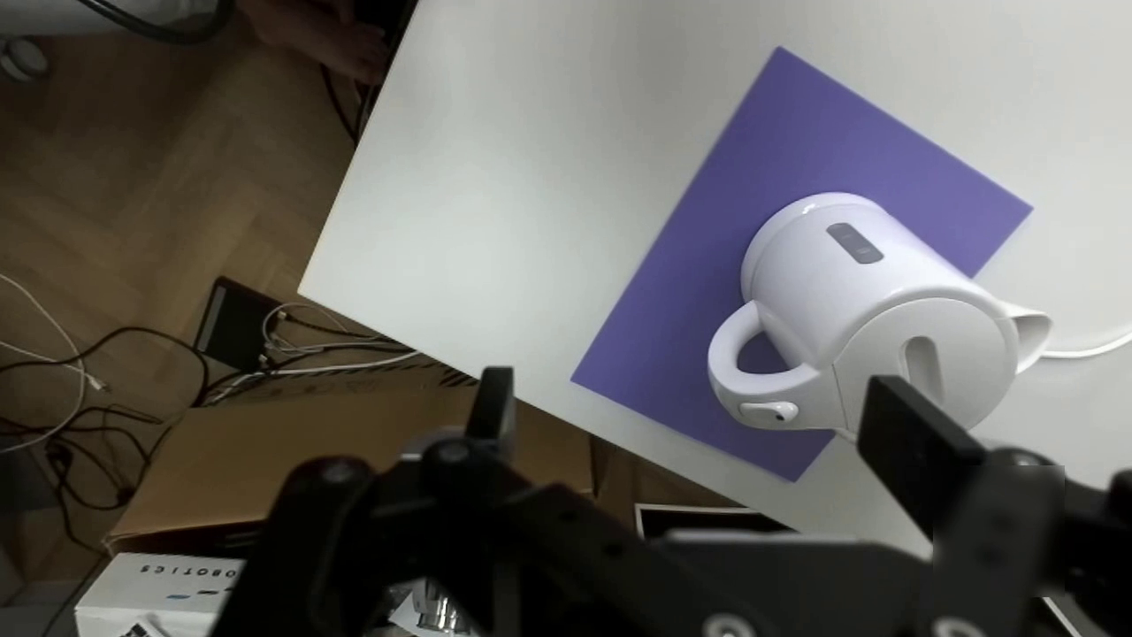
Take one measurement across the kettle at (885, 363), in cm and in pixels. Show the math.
Actual size ≈ 20.7 cm
Edges: (741, 270), (978, 423)
Apparent size = √((978 − 741)² + (423 − 270)²) = 282 px
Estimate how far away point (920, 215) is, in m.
0.537
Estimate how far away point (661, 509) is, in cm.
146.1
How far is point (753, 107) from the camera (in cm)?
50.1
